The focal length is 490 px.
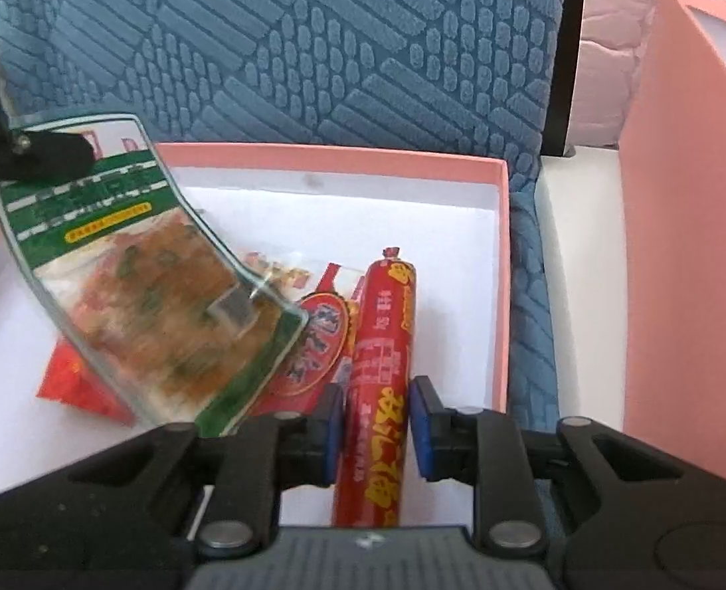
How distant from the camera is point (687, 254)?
0.141m

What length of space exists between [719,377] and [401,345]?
9.0 centimetres

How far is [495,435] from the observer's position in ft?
0.289

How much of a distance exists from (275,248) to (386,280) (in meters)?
0.121

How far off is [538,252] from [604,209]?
60mm

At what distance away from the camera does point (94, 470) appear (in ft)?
0.231

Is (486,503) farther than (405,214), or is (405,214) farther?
(405,214)

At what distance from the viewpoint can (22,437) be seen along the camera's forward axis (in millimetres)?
196

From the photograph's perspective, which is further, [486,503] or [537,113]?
[537,113]

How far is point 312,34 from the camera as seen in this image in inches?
9.69

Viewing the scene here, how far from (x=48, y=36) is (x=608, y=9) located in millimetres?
819

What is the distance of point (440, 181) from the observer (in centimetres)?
27.4

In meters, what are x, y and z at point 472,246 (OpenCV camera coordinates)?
(0.057, -0.025, 0.251)

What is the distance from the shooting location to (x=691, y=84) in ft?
0.496

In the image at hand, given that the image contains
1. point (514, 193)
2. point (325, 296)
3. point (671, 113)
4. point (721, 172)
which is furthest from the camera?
point (514, 193)

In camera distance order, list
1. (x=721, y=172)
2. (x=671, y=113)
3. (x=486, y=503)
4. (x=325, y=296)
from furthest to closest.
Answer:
(x=325, y=296), (x=671, y=113), (x=721, y=172), (x=486, y=503)

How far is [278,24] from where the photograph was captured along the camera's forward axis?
0.244 metres

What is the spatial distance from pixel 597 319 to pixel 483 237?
7.4 cm

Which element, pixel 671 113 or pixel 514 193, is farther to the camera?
pixel 514 193

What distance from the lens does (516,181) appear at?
278 mm

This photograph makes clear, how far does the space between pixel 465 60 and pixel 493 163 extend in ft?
0.197

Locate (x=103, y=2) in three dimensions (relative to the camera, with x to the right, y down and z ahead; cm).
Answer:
(-16.3, -17.9, 23.5)

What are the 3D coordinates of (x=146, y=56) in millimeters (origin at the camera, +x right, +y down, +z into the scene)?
(-138, -149, 263)
